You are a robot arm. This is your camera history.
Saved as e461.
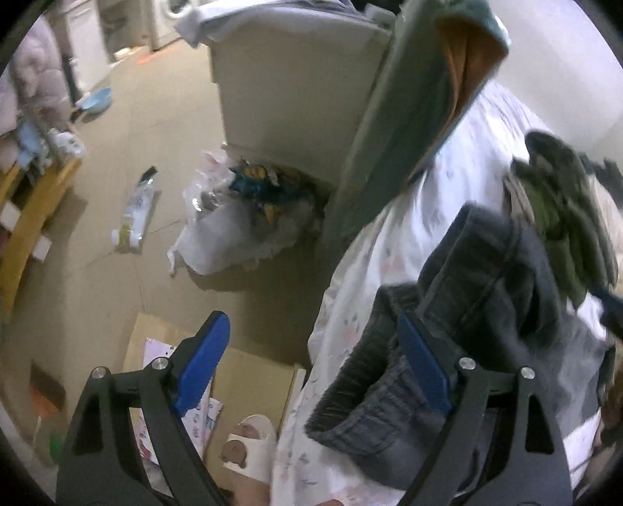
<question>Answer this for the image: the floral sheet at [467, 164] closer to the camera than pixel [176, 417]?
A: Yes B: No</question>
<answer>B</answer>
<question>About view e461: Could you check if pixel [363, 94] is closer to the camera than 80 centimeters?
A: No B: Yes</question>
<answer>B</answer>
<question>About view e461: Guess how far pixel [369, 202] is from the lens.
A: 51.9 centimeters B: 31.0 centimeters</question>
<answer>B</answer>
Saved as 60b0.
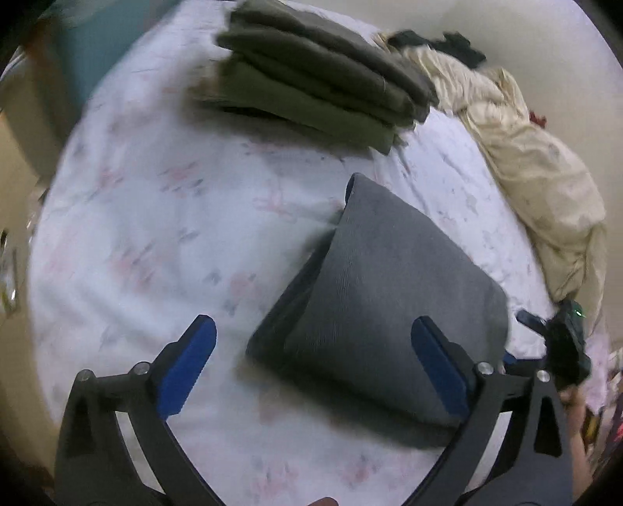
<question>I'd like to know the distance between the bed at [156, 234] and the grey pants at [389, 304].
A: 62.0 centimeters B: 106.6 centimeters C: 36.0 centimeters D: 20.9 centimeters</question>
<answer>D</answer>
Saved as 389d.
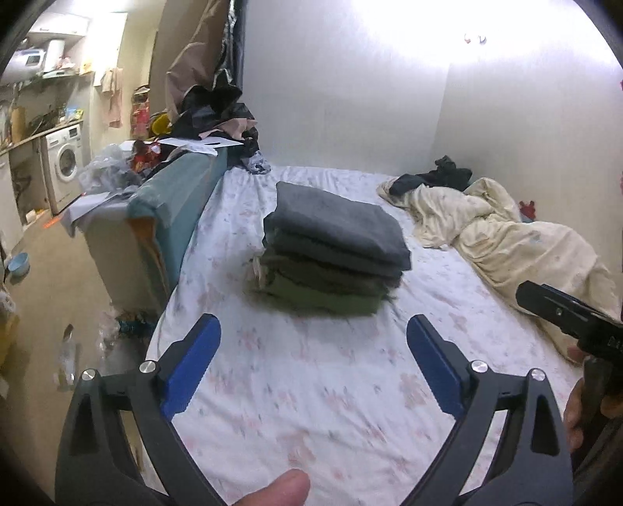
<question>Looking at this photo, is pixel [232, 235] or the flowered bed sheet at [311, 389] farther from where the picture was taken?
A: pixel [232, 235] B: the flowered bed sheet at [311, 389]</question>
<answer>A</answer>
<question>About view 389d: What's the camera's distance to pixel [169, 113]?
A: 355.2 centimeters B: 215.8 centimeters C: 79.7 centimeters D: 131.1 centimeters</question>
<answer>C</answer>
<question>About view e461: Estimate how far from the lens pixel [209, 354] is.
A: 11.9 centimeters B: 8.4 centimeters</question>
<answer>B</answer>
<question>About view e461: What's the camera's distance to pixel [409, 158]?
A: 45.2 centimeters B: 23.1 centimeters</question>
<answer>B</answer>
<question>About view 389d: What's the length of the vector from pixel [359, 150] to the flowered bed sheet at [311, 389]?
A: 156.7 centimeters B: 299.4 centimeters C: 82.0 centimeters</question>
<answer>A</answer>
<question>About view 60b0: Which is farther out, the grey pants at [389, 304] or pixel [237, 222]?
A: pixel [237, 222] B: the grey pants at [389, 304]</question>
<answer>A</answer>
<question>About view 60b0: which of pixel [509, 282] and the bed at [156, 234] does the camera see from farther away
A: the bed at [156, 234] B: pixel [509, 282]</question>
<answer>B</answer>
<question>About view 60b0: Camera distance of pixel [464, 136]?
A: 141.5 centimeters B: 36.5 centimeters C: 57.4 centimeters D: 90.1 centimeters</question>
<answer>C</answer>
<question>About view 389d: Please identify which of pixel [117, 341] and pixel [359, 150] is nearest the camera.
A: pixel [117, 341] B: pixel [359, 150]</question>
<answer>A</answer>
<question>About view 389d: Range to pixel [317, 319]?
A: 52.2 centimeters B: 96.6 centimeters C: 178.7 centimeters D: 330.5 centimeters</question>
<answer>A</answer>
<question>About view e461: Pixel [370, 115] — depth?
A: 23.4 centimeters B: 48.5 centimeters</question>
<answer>A</answer>
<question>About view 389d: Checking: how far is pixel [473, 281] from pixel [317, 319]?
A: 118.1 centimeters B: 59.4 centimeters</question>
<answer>B</answer>
